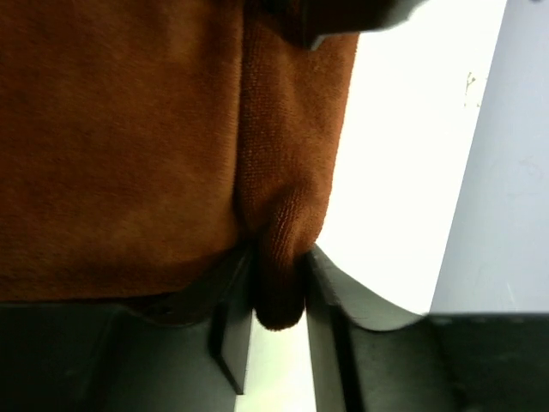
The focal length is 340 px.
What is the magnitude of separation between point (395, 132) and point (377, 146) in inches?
1.27

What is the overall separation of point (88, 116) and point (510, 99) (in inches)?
23.07

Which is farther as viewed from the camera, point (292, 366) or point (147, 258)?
point (292, 366)

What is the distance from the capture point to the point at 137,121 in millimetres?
110

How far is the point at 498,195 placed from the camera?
492 mm

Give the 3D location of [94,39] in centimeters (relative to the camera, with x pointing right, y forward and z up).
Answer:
(-5.5, 9.8, 5.0)

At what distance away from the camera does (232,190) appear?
133 millimetres

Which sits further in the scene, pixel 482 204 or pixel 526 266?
pixel 482 204

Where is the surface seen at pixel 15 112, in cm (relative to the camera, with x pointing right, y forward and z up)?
(-7.2, 9.1, 2.7)

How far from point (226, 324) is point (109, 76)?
0.082m

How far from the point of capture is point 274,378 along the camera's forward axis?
0.200 m

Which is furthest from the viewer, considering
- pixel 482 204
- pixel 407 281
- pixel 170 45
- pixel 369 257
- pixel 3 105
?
pixel 482 204

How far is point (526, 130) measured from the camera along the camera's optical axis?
0.485 meters

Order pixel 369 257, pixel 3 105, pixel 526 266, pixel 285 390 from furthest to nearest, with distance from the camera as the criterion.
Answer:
1. pixel 526 266
2. pixel 369 257
3. pixel 285 390
4. pixel 3 105

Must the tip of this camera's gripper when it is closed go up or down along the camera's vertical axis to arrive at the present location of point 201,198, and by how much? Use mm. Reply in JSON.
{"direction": "up", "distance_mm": 23}

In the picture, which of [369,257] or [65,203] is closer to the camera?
[65,203]

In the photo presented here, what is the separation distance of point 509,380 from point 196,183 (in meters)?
0.109

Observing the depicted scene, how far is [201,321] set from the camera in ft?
0.215

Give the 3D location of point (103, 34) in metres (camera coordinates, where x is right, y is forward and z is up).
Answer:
(-0.053, 0.099, 0.052)

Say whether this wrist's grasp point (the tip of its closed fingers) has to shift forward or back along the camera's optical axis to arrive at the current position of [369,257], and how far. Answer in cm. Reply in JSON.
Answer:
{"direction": "forward", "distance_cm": 12.3}

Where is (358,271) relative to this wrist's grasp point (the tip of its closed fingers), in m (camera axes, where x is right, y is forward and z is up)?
(0.062, 0.113, -0.029)

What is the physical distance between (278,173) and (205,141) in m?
0.029

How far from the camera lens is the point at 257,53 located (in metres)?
0.122

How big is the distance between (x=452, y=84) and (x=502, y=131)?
210 millimetres

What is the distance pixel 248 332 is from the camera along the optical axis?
0.142 metres

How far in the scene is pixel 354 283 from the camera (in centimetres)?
9.8

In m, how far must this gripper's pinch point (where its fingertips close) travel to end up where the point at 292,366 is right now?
0.104
